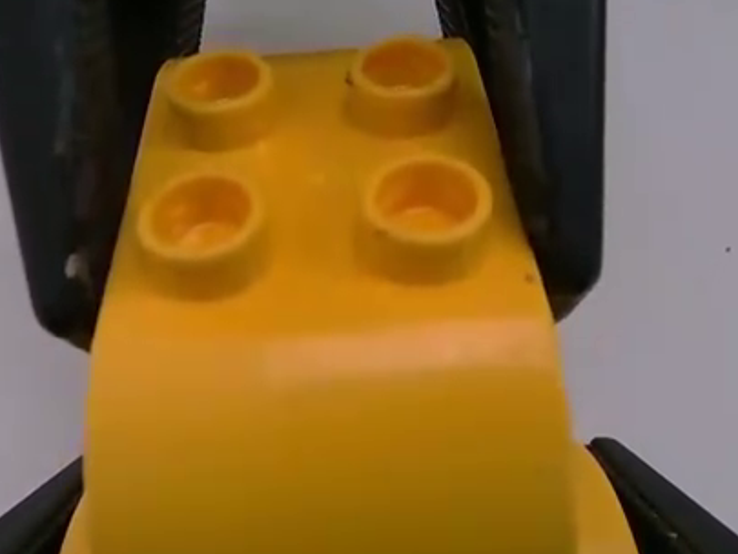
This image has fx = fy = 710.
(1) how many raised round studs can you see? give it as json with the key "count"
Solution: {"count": 4}
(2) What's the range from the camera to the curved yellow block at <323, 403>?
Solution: 54 millimeters
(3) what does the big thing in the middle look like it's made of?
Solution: it looks like smooth, shiny plastic.
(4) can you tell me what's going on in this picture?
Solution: a yellow toy building block with a rounded front and studs on top fills most of the view, seen up close. dark gripper parts sit on either side of it, and there's a plain pale grey surface behind.
